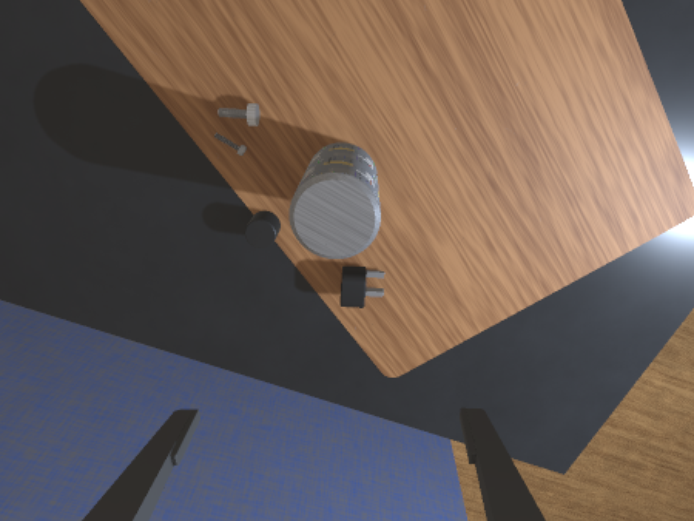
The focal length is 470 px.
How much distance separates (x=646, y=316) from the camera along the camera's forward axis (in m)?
0.496

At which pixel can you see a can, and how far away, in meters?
(336,202), 0.328 meters

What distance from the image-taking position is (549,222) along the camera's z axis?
1.491ft

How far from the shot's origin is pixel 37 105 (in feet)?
1.415

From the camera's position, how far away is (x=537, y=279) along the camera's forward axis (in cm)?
48.1

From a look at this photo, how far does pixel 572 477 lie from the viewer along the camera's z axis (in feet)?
6.007

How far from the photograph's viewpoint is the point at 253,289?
500 millimetres

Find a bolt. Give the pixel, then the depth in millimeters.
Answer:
(247, 114), 406 millimeters

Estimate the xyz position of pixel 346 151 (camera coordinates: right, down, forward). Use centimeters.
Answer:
(0.1, -9.1, 39.0)

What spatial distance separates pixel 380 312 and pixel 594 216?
240 mm

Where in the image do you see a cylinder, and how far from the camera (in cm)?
(262, 228), 44.1 cm

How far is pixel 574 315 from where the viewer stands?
498 millimetres

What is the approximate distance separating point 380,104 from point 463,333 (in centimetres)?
26.2

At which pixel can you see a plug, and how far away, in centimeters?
[357,285], 45.6 centimeters

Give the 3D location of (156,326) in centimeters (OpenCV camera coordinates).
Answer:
(-20.3, 7.0, 52.4)

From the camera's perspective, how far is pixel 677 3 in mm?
370
